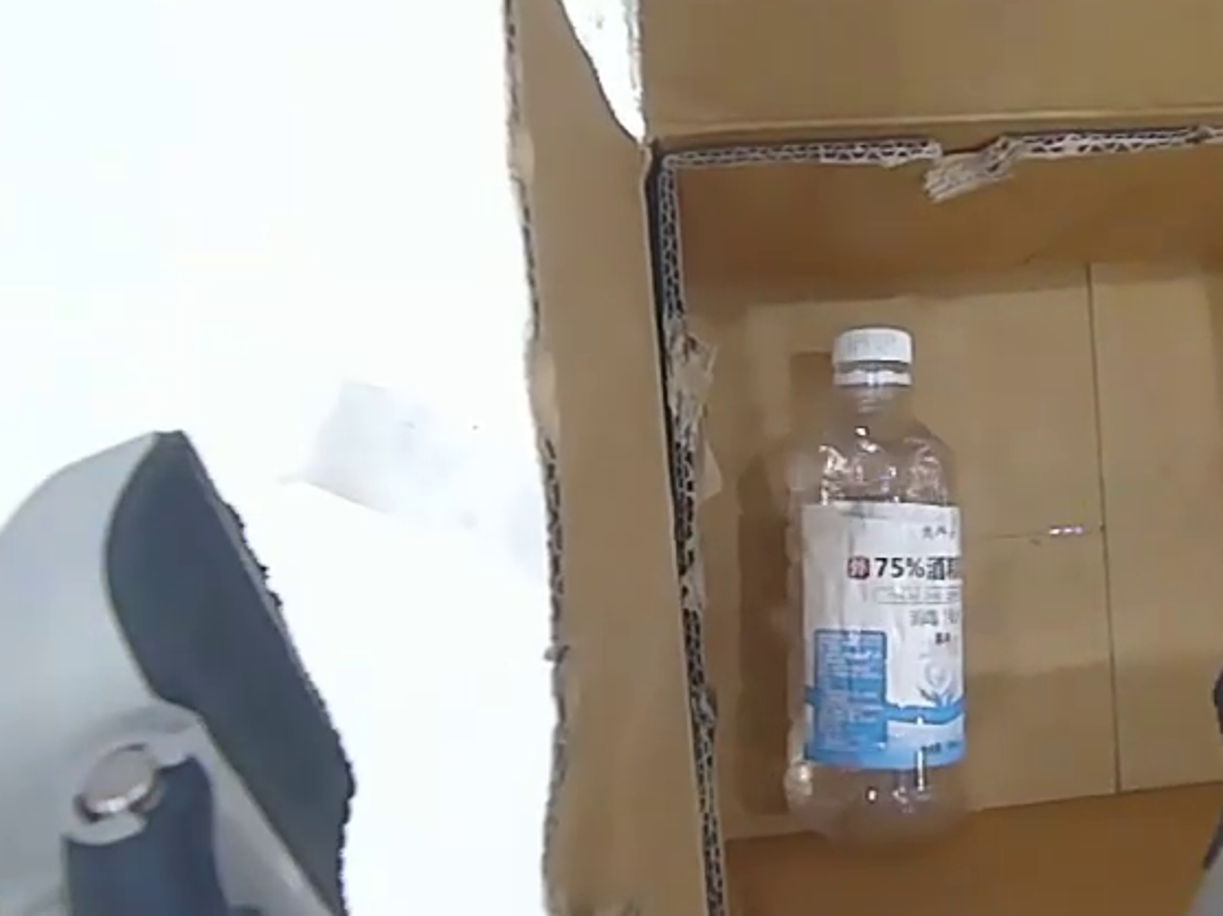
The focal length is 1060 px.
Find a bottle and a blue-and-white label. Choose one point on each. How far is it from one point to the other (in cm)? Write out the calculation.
Bottle: at (874, 497), depth ≈ 37.4 cm
Blue-and-white label: at (885, 690), depth ≈ 36.6 cm
Offset in the image plane ≈ 6.7 cm
Depth offset = 37.4 − 36.6 = 0.8 cm
Distance = √(offset in the image plane² + depth offset²) = √(6.7² + 0.8²) = 6.7 cm
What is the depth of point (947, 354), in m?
0.434
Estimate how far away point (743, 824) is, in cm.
41.8
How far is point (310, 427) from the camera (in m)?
0.407
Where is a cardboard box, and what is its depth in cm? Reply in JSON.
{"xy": [1197, 5], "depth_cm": 25.3}
